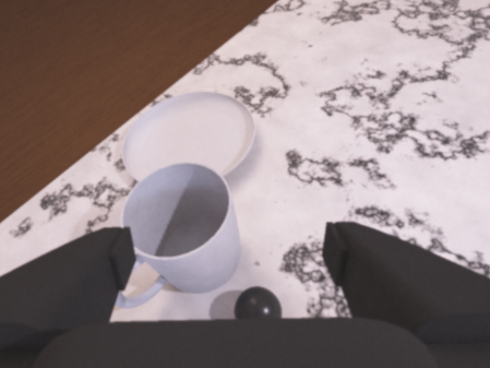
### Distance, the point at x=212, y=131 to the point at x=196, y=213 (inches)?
about 5.8 inches

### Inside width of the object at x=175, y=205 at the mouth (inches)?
about 3.7 inches

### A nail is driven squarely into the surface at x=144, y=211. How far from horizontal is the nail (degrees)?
about 1 degree

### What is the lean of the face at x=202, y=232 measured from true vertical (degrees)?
about 90 degrees

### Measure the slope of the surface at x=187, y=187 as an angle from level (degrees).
about 89 degrees

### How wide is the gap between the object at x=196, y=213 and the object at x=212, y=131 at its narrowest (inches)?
about 1.2 inches

